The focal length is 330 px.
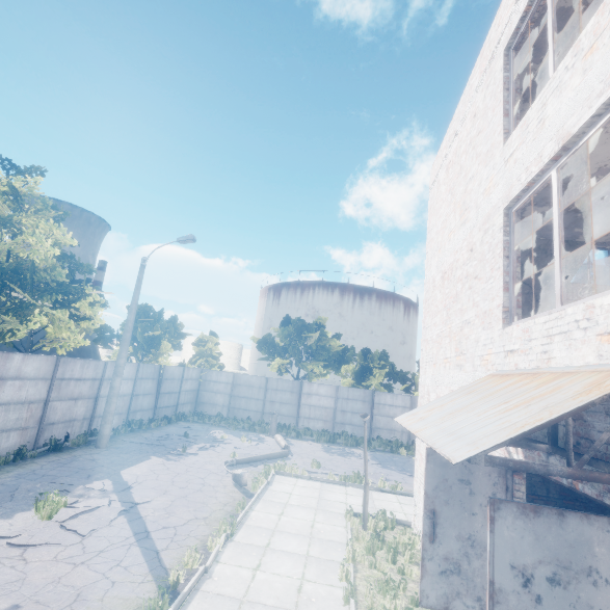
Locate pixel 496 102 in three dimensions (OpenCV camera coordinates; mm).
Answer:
(3944, -4169, 6911)

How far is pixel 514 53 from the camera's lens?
21.8ft

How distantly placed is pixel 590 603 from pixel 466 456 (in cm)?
163

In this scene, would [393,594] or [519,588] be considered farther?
[393,594]

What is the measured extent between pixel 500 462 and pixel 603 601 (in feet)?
4.78

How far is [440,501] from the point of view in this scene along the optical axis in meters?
5.01

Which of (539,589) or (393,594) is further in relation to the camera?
(393,594)

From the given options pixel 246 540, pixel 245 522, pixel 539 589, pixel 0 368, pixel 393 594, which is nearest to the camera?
pixel 539 589

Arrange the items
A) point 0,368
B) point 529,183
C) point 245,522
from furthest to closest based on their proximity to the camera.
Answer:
point 0,368 > point 245,522 > point 529,183

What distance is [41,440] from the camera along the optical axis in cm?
1349

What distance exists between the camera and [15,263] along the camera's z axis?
12794 mm

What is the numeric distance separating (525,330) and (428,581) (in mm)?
3905

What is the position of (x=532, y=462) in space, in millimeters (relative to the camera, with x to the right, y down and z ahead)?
(1797, 1250, 2622)

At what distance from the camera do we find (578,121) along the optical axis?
4168 mm

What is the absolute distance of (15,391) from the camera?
12.2 metres

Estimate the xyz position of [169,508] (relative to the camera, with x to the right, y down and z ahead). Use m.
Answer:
(-3.91, 5.92, 9.57)

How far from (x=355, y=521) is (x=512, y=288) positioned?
8.24m

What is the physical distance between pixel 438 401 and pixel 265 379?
76.4ft

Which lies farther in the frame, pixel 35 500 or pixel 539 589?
pixel 35 500

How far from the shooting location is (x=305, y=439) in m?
22.7

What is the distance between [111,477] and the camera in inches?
448

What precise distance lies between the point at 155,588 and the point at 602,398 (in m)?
7.76

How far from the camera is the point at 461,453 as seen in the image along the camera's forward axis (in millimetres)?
2739
